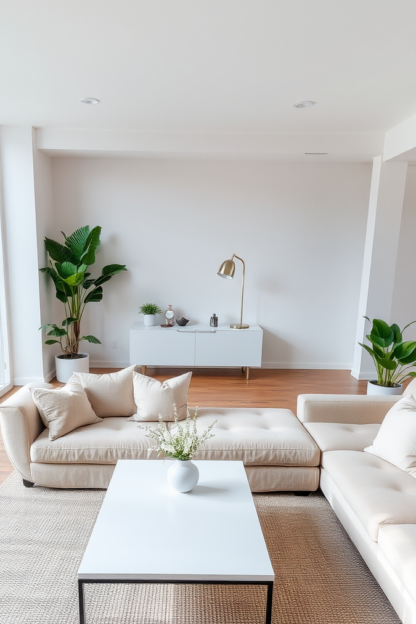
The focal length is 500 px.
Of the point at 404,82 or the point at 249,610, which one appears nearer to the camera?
the point at 249,610

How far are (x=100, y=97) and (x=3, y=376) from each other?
301 cm

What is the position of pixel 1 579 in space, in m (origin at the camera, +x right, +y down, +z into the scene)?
(-0.96, 1.24, 2.17)

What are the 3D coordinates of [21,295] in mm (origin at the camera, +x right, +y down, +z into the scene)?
(-2023, -170, 5316)

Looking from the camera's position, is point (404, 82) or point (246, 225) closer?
point (404, 82)

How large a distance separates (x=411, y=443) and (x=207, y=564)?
1.33 metres

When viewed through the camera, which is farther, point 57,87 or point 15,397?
point 57,87

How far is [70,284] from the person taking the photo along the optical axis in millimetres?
5331

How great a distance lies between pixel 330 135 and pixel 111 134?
232 cm

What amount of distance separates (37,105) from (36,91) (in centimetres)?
41

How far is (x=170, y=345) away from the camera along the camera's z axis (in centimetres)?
580

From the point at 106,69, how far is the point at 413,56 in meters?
2.00

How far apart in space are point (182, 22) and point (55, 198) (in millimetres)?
3652

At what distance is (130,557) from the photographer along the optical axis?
1839 mm

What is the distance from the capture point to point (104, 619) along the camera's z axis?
6.36 ft

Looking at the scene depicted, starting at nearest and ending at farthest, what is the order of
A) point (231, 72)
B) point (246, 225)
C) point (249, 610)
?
1. point (249, 610)
2. point (231, 72)
3. point (246, 225)

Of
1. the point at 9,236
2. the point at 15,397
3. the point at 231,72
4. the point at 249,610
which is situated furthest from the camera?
the point at 9,236

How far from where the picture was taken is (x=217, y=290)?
625 cm

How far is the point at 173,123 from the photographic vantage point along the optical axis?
16.7ft

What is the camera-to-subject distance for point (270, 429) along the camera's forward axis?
3190 mm

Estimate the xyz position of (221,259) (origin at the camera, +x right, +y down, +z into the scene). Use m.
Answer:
(0.16, -0.63, 6.21)

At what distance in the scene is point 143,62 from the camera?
3424 millimetres

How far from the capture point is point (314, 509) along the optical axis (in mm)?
2885
